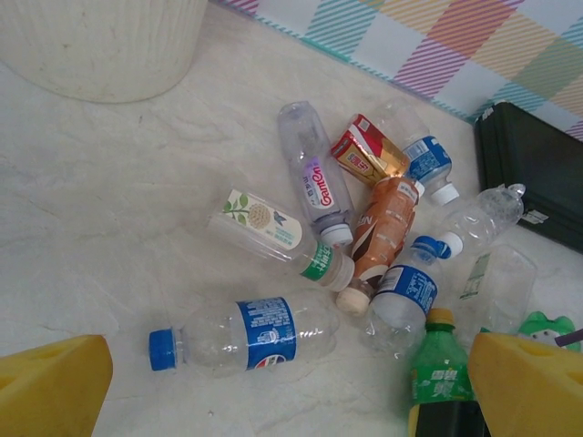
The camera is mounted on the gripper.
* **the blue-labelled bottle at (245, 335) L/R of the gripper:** left
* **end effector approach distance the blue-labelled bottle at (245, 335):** 14.3cm
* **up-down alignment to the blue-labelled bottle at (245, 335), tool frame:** down by 13.2cm
